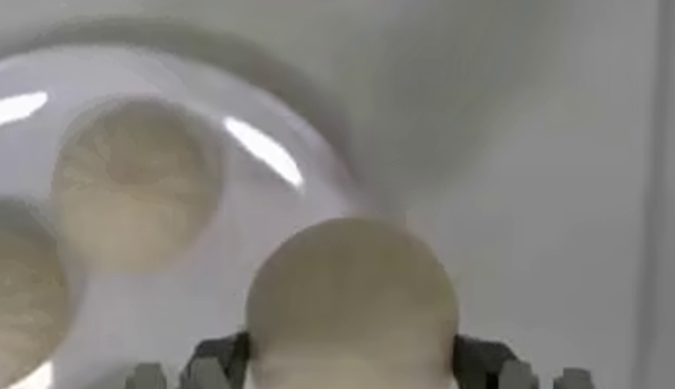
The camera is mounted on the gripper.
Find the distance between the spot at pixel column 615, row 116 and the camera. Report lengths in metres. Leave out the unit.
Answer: 0.466
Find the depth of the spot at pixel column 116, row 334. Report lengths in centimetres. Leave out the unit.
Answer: 37.5
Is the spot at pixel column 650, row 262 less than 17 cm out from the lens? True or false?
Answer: False.
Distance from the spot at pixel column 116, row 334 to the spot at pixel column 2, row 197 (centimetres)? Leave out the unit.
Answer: 10.2
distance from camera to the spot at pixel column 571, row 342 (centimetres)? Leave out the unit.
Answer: 44.9
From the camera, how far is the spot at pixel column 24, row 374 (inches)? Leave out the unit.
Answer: 14.2
